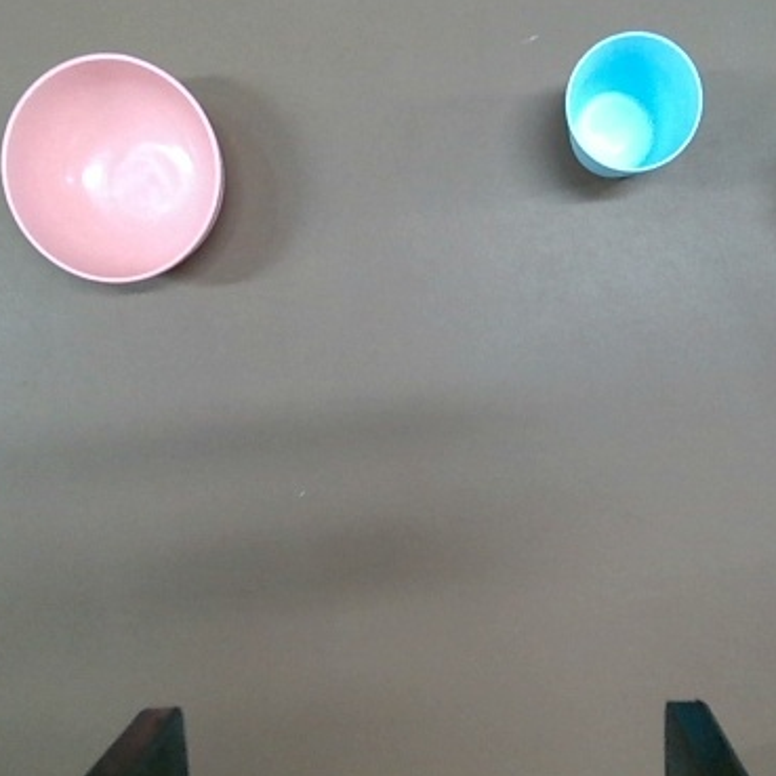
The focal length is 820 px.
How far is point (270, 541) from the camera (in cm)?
56.7
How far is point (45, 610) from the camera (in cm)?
57.6
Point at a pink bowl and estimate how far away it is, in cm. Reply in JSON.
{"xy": [110, 152], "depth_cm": 52.1}
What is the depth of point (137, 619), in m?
0.576
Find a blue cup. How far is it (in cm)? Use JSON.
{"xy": [634, 89], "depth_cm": 51.3}
